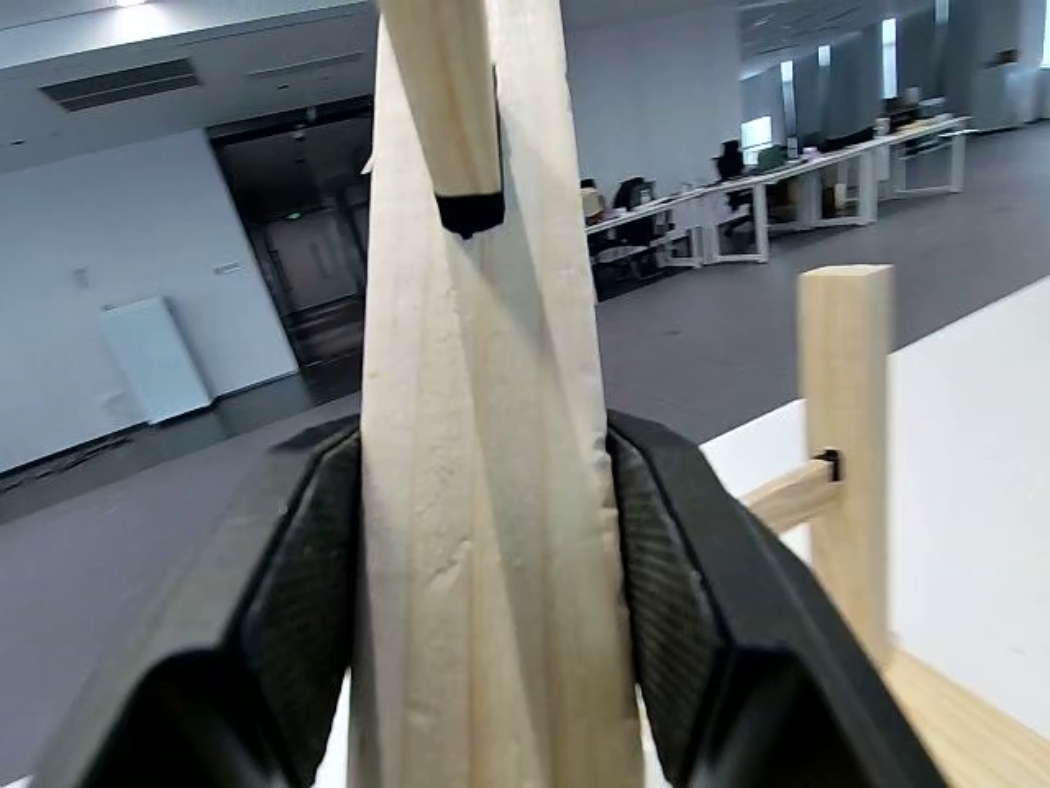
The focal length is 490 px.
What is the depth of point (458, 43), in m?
0.06
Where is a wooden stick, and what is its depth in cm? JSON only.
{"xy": [494, 682], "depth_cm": 7.0}
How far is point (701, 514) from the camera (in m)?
0.06
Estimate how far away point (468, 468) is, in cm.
7.8
